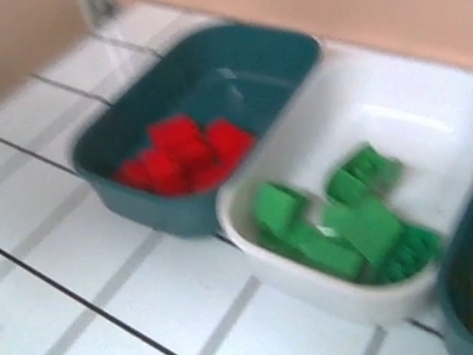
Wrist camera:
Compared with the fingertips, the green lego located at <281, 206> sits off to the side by 2.2 cm to the right.
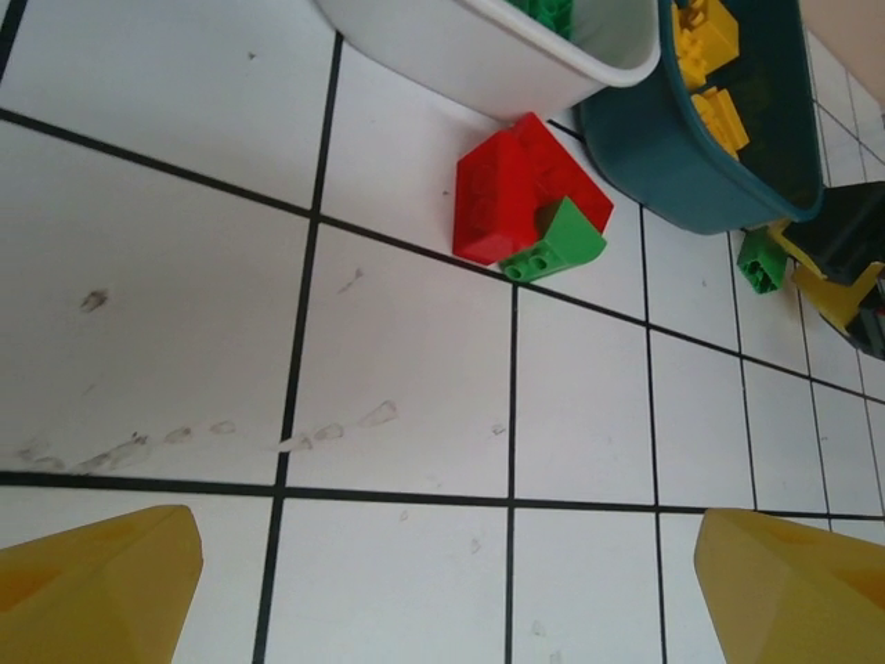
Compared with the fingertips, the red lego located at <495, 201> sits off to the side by 2.0 cm to the right.
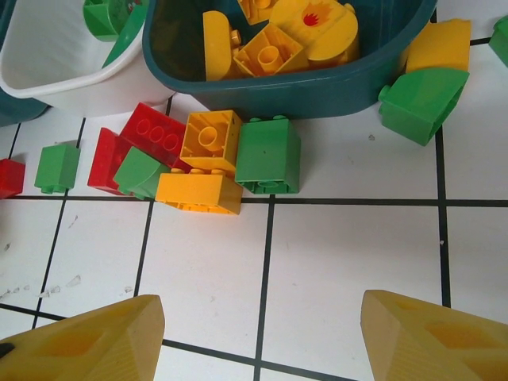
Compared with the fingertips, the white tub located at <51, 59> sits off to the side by 19.6 cm to the left.
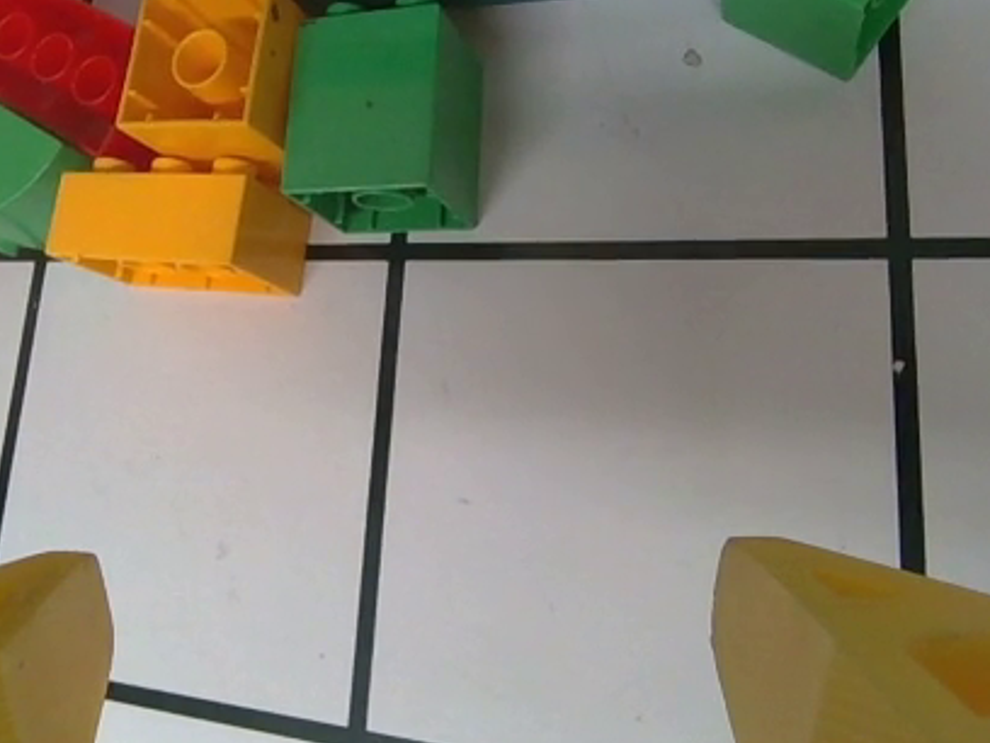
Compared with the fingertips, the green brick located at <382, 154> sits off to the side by 0.3 cm to the left.
